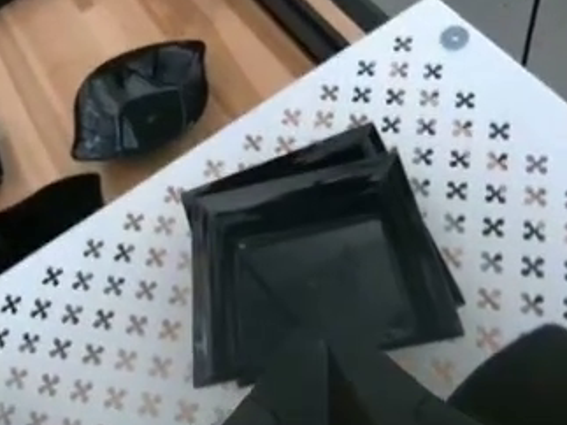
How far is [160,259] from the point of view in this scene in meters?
0.183

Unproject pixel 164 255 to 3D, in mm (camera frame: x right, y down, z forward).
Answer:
(-39, 14, 184)

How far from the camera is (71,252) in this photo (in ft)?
0.623

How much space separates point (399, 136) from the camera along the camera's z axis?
0.620 ft

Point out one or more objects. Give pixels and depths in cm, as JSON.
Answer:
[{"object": "square plate", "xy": [318, 278], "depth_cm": 15.6}]

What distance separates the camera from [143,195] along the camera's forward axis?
196 mm

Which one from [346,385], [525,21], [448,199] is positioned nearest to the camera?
[346,385]

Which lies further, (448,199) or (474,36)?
(474,36)

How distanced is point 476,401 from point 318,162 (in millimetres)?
84

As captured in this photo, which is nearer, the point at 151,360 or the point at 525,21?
the point at 151,360

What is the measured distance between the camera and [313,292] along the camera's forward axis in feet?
0.505

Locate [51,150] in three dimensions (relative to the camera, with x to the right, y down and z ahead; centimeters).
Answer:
(-15.8, -4.2, 38.7)

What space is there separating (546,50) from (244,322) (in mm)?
1424

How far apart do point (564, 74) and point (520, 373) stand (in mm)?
1389

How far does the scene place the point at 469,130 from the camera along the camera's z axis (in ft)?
0.608

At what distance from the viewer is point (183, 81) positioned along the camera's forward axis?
14.34 inches

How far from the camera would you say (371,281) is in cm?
15.4

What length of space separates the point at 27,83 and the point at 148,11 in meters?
0.104
